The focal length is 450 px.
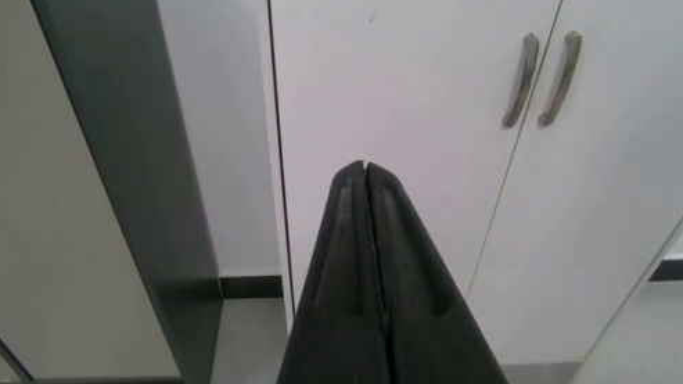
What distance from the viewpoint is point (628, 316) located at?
1.016 metres

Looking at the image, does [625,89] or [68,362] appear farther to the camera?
[68,362]

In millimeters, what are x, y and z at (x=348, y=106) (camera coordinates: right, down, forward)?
(6, -80, 433)

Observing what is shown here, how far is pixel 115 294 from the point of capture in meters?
0.595

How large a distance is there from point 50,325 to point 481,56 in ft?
2.175

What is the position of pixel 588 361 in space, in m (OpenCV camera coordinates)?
(0.412, 0.284, 0.779)

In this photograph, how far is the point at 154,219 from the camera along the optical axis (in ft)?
2.013

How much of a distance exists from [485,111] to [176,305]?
52.1 cm

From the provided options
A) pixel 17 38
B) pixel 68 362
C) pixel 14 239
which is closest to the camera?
pixel 17 38

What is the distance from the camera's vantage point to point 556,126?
1.549 ft

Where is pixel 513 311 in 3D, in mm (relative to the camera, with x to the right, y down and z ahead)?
(253, 177, 687)

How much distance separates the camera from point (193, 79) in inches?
28.06

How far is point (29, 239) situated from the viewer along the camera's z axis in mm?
526

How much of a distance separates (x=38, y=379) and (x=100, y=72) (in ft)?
1.890

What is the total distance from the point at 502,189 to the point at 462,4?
0.725ft

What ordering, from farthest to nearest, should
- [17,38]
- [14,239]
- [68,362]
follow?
[68,362] > [14,239] > [17,38]

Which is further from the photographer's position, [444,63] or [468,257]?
[468,257]

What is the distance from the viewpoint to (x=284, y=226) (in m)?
0.524

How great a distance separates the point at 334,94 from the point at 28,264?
0.439 m

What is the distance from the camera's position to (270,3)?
366 millimetres

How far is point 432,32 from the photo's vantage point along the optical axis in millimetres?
396

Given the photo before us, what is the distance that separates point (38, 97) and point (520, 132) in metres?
0.460
